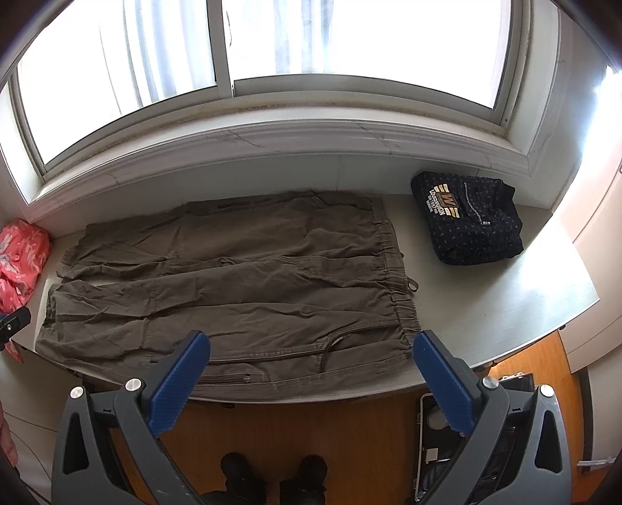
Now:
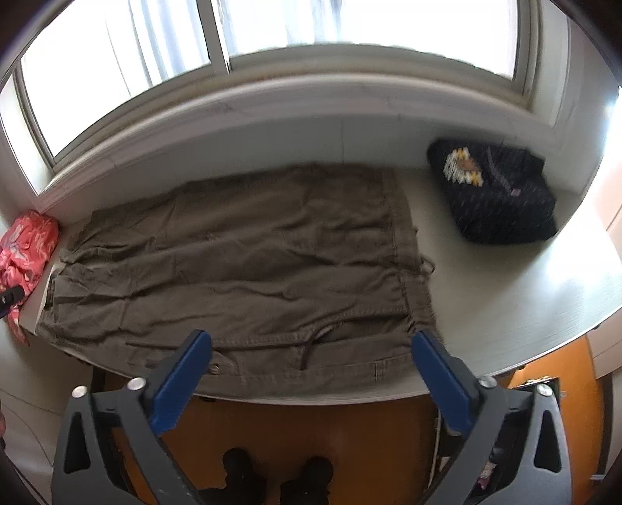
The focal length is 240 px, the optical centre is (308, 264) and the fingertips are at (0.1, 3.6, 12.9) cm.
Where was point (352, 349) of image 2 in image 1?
[360, 353]
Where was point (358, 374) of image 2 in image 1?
[366, 372]
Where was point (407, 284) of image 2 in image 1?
[397, 301]
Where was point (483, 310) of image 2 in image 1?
[458, 319]
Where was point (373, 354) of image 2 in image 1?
[376, 356]
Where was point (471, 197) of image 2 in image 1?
[449, 229]
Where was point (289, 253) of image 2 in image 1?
[301, 277]
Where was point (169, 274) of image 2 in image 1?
[191, 296]
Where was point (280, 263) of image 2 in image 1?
[294, 286]
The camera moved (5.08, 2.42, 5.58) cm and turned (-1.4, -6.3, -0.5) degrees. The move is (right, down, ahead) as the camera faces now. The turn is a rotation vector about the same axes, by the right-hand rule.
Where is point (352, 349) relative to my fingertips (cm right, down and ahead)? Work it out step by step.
In image 1: (360, 353)
Lens distortion: small
With the camera's turn undone = (360, 353) rotated by (1.4, 6.3, 0.5) degrees = (387, 350)
Shift in x = 387 - 352 = 35 px
Pixels from centre = 387 - 308 = 79 px
Depth = (focal length * move right - pixels from centre * move ahead) / shift = (240 * 5.08 - 79 * 5.58) / 35 = (1219.2 - 440.82) / 35 = 778.38 / 35 = 22.2 cm
Right of the camera: about 4.3 cm
Down from the camera: about 8.3 cm
From the fingertips = (right, down, depth) - fingertips = (4.3, 8.3, 22.2) - (0.1, 3.6, 12.9) = (4.2, 4.7, 9.3) cm
Would the fingertips close on that exact spot? no
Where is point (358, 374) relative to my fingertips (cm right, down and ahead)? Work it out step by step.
In image 1: (366, 372)
Lens distortion: small
With the camera's turn undone = (366, 372) rotated by (1.4, 6.3, 0.5) degrees = (393, 369)
Shift in x = 393 - 358 = 35 px
Pixels from centre = 393 - 308 = 85 px
Depth = (focal length * move right - pixels from centre * move ahead) / shift = (240 * 5.08 - 85 * 5.58) / 35 = (1219.2 - 474.3) / 35 = 744.9 / 35 = 21.3 cm
Right of the camera: about 4.8 cm
Down from the camera: about 10.7 cm
From the fingertips = (right, down, depth) - fingertips = (4.8, 10.7, 21.3) - (0.1, 3.6, 12.9) = (4.7, 7.1, 8.4) cm
Would the fingertips close on that exact spot? no
